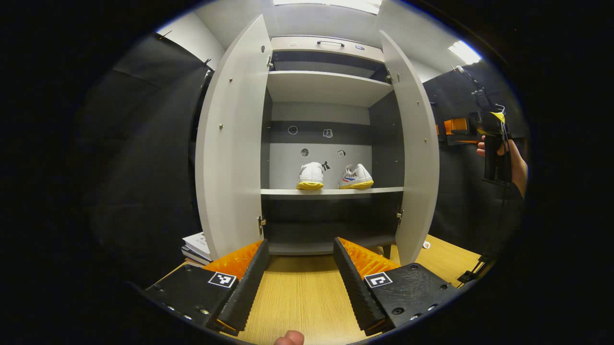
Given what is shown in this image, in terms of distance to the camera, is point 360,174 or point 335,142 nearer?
point 360,174

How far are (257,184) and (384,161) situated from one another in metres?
0.488

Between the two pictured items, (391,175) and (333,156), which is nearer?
(391,175)

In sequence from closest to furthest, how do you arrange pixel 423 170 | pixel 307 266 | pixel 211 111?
pixel 211 111, pixel 423 170, pixel 307 266

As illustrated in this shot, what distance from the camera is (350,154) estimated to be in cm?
68.4

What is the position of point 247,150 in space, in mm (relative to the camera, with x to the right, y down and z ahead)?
(-125, -60, 313)

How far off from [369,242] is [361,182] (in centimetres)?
22.6

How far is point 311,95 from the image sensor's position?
0.574 meters

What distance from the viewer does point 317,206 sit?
0.639 m

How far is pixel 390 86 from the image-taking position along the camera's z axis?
407 millimetres

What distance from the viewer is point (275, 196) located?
62.2 centimetres

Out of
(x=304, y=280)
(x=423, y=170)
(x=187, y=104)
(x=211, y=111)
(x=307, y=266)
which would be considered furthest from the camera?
(x=187, y=104)

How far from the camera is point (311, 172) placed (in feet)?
1.250

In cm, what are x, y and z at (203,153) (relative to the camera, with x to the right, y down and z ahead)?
(-12.2, -2.9, 15.3)

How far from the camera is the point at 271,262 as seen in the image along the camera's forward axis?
466mm

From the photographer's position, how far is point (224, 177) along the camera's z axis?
21.1 cm

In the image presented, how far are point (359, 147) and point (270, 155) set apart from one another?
0.411 meters

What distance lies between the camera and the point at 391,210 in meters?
0.472

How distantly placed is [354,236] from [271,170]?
46.0cm

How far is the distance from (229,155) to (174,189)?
28.36 inches

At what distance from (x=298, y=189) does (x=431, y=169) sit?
0.357 m

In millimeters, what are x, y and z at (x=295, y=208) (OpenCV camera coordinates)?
(-40, 161, 633)
